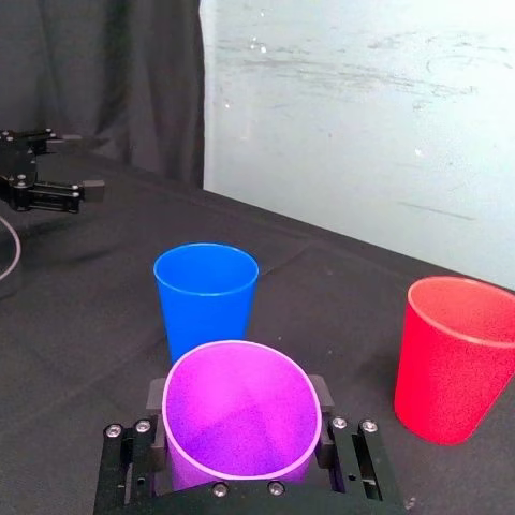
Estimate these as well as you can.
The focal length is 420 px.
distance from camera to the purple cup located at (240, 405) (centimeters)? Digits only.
18.7
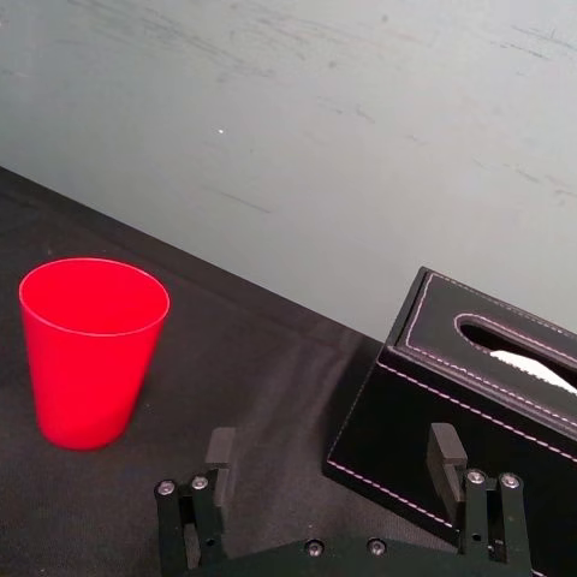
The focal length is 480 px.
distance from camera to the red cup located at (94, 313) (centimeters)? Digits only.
25.6
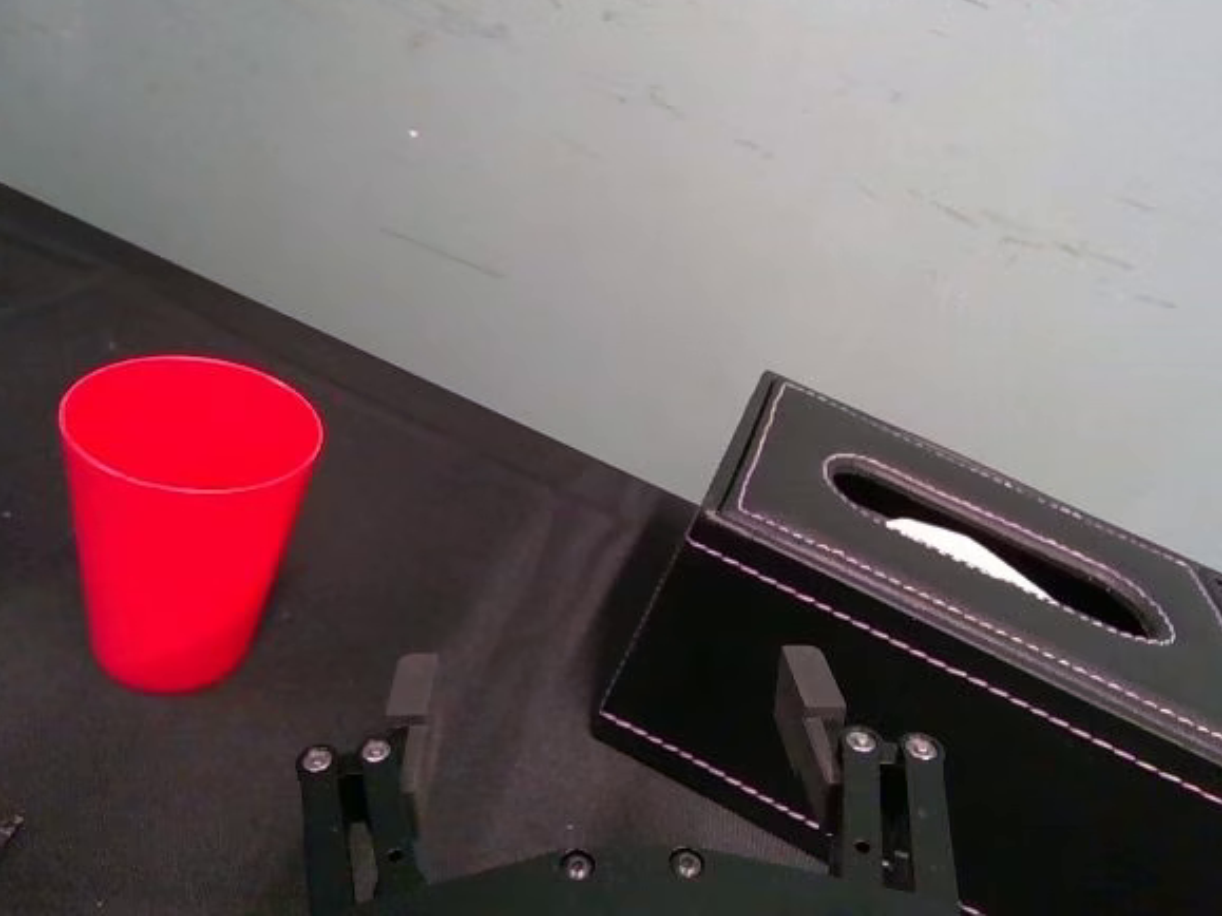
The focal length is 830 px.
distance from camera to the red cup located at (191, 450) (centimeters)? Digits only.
25.6
